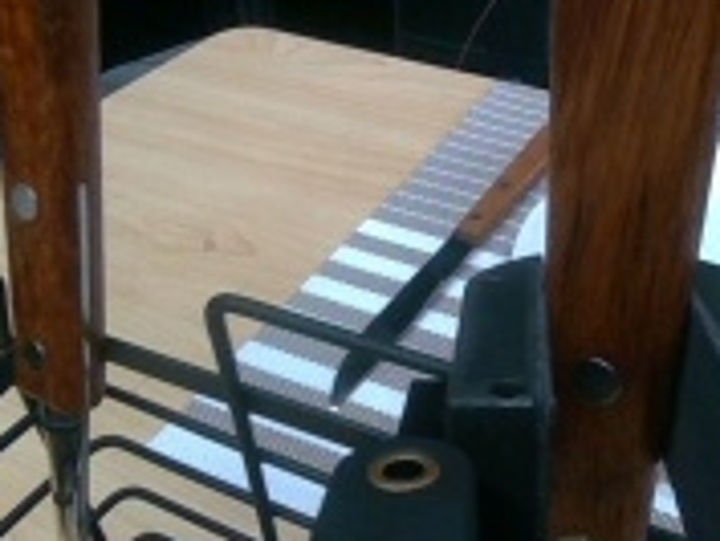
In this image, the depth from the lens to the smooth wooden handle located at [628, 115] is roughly 2.6 inches.
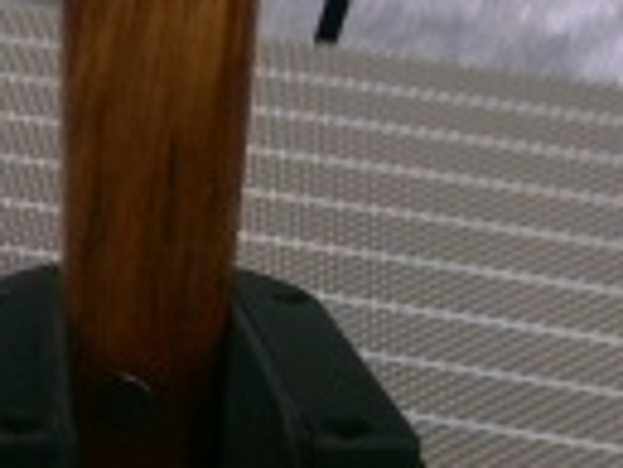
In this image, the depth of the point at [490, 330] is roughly 9.3 inches.
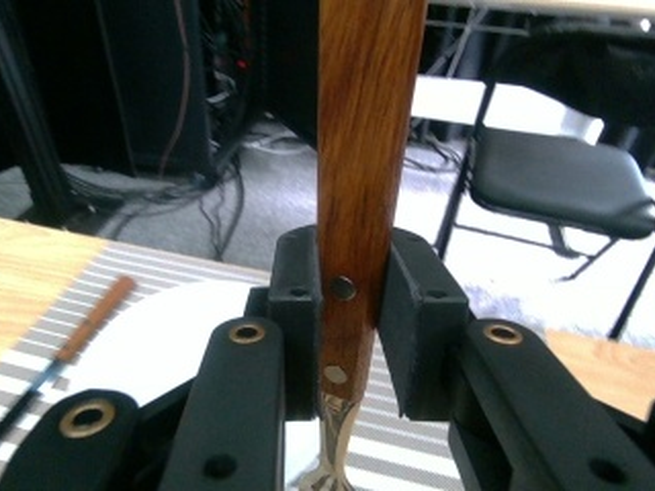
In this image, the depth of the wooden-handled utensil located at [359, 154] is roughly 2.9 inches.
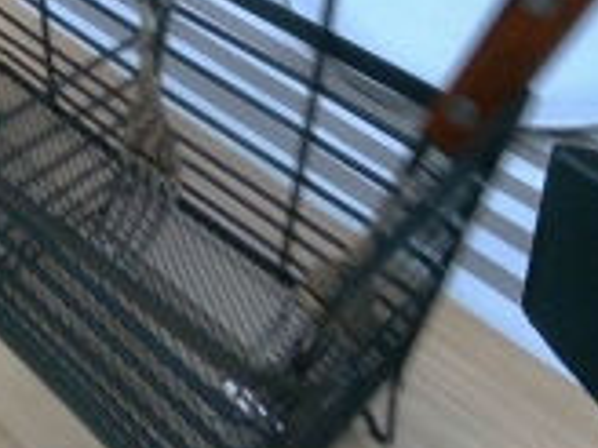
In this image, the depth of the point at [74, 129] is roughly 12.9 inches.
